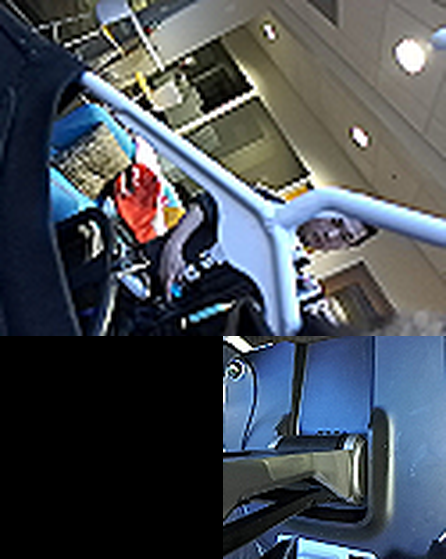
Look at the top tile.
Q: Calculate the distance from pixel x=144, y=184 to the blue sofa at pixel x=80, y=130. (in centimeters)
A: Just about 52.0 centimeters.
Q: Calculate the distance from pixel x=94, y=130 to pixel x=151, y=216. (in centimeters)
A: Just about 57.3 centimeters.
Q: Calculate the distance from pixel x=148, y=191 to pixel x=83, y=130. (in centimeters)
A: Just about 53.0 centimeters.
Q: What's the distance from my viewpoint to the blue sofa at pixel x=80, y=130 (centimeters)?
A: That's 158.2 centimeters.
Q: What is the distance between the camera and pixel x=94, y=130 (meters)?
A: 1.625 meters or so.
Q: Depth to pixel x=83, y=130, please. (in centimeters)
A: Maybe 159.2 centimeters.
